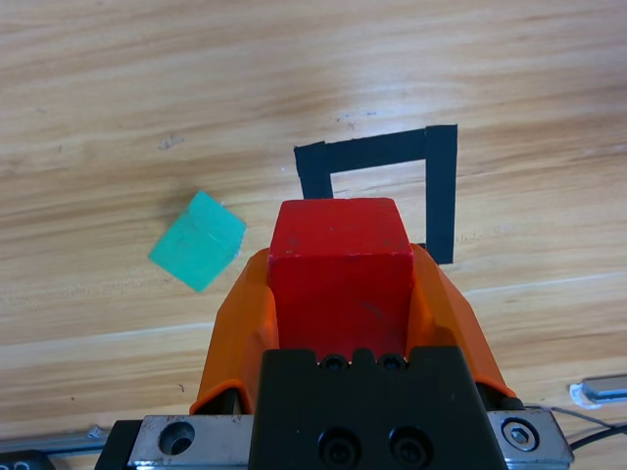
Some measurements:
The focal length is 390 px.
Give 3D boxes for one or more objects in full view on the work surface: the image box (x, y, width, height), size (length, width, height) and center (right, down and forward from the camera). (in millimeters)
teal cube: [149, 192, 97, 100], [42, 40, 41], [-72, 1, 251] mm

